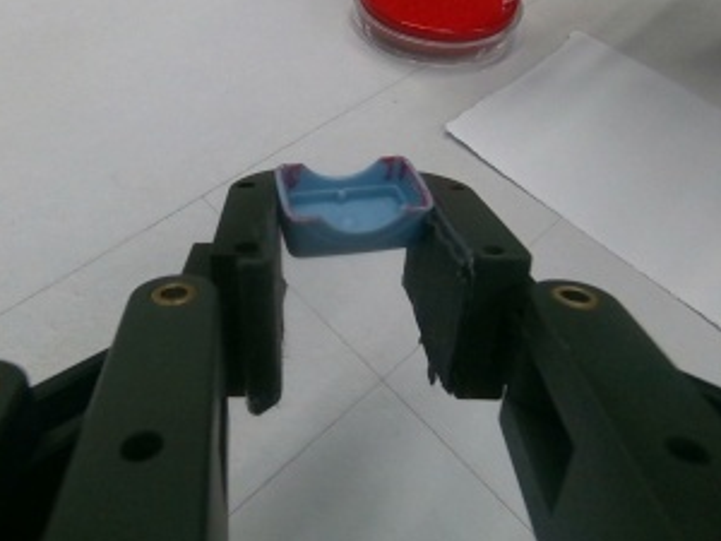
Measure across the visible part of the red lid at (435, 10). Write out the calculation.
True span ≈ 7.1 cm
Opposite edges: (366, 10), (517, 10)
Apparent span = 517 - 366 = 151 px
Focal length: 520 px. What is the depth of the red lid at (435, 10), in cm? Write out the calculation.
Depth = focal length · true span / apparent span = 520 · 7.1 / 151 = 24.5 cm
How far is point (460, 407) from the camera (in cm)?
15.1
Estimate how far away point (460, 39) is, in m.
0.229
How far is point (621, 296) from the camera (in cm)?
17.3
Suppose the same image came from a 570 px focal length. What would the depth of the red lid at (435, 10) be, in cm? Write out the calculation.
Depth = focal length · true span / apparent span = 570 · 7.1 / 151 = 26.8 cm
